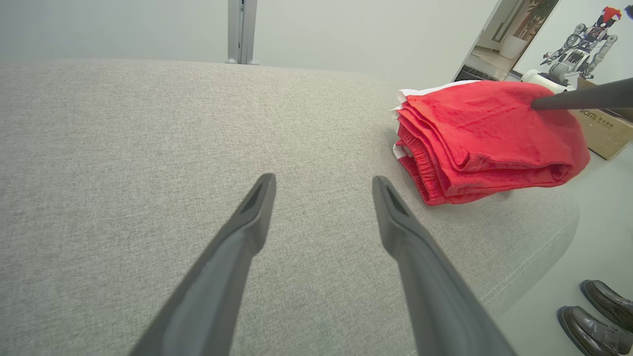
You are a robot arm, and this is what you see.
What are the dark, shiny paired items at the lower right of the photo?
They are a pair of dark shoes.
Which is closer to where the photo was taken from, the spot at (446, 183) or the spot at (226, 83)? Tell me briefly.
The nearer one is the spot at (446, 183).
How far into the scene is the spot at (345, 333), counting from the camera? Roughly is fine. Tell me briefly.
0.17 metres or so.
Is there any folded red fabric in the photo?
Yes, there is folded red fabric on the right side of the grey surface.
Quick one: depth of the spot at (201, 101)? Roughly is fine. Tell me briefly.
I'd estimate 0.29 metres.
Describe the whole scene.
Two dark gripper fingers reach over a wide, mostly empty grey surface with a stack of folded red and white cloth on its right side. A dark rod-like object extends over the cloth from the right edge. In the background are pale walls, a picture of a robot-like figure, a cardboard box and a pair of dark shoes.
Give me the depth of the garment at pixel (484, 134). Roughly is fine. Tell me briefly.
I'd estimate 0.25 metres.
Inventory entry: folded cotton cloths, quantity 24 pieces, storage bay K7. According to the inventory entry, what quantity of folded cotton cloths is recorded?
The entry records 24 pieces.
